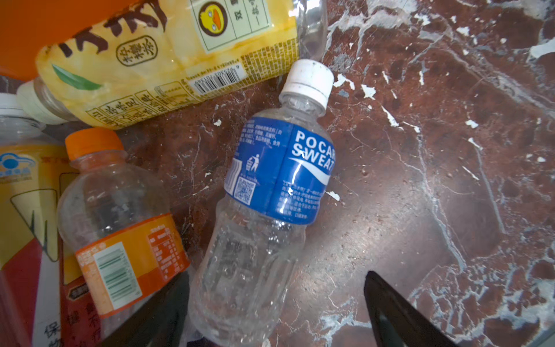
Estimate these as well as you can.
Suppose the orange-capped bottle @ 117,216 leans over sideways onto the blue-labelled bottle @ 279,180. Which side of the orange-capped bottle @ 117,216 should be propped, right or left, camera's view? right
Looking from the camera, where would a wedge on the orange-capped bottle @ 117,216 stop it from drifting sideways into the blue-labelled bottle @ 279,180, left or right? right
